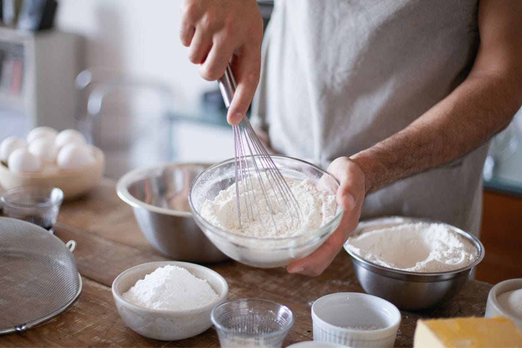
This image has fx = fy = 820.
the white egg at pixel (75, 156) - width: 1.7 in
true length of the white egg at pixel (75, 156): 2.4 in
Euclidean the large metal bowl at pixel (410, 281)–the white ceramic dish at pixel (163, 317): 11.5 in
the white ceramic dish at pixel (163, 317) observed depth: 35.1 in
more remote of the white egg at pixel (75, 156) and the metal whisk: the white egg
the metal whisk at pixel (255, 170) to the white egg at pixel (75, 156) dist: 18.3 in
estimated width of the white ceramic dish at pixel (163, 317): 4.8 in
